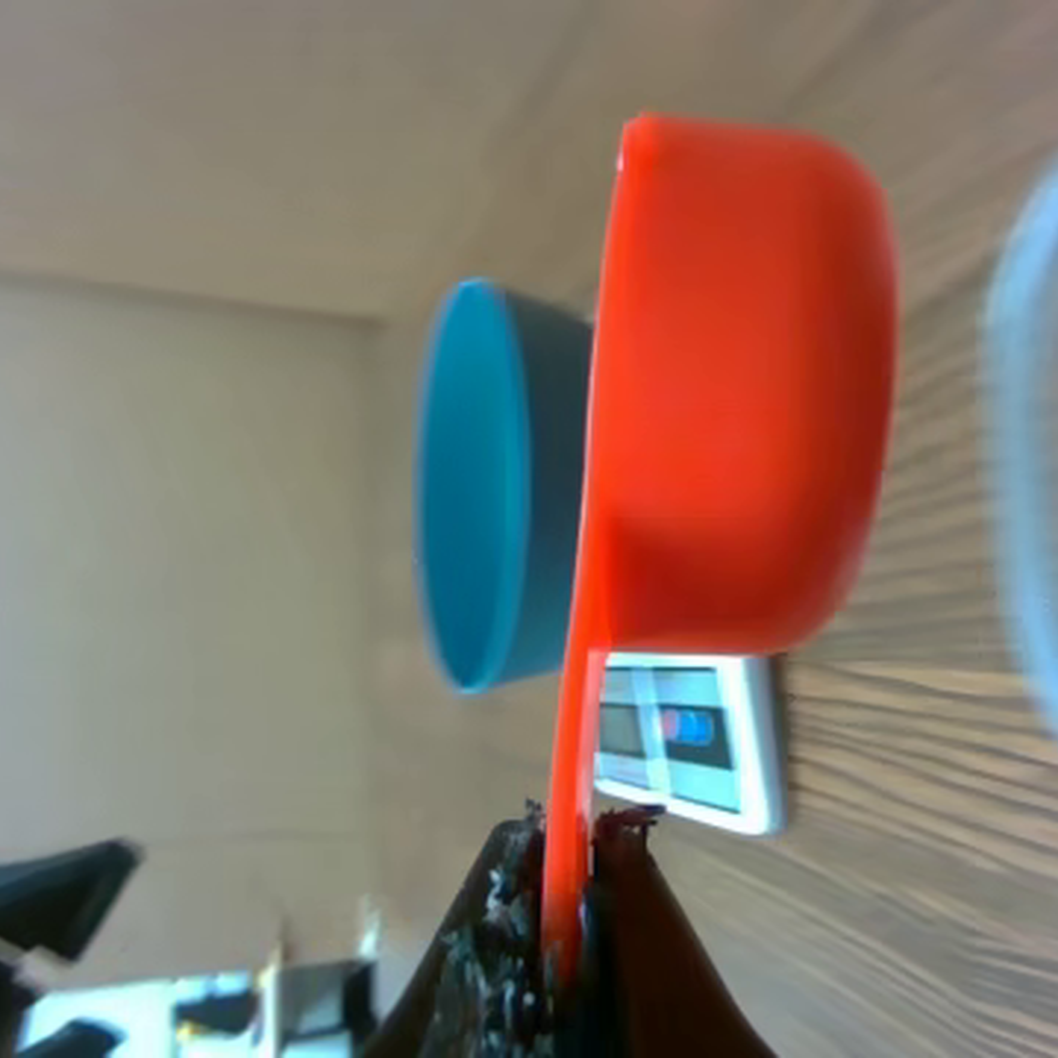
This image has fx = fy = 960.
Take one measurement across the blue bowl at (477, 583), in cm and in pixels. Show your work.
Actual size ≈ 14.6 cm
Edges: (487, 690), (510, 291)
Size in the image = √((510 - 487)² + (690 - 291)²) = 400 px
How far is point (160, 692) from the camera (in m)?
1.043
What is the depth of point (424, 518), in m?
0.463
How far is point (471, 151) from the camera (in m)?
0.741
